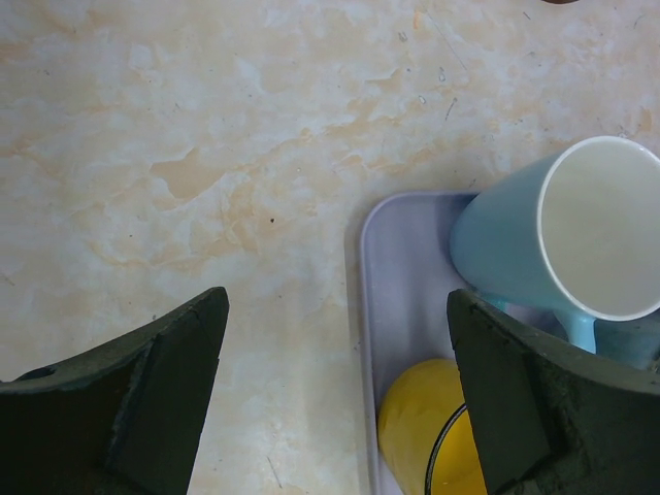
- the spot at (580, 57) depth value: 12.2 inches
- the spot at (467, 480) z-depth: 9.5 inches
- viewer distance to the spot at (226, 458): 9.3 inches
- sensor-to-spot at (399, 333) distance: 10.2 inches
